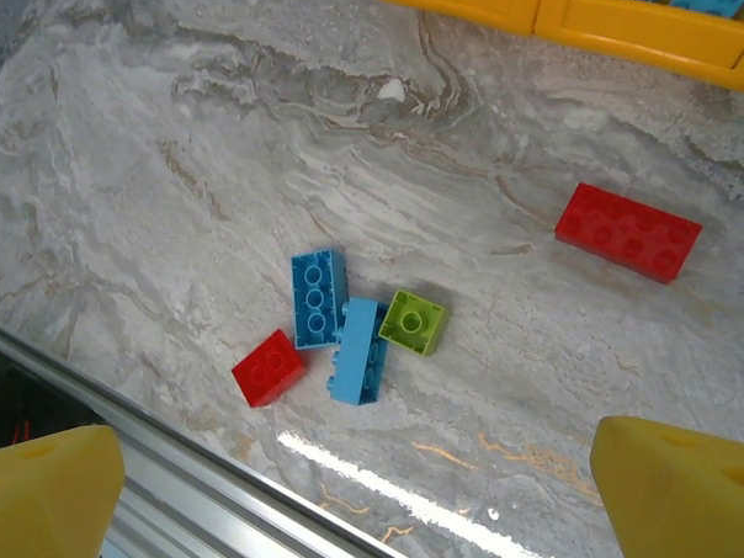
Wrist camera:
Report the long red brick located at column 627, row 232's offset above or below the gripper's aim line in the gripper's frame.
22 millimeters down
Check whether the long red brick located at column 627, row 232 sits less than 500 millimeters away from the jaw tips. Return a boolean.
true
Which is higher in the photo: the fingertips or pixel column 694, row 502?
the fingertips
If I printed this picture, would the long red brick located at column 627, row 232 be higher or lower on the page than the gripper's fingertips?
higher
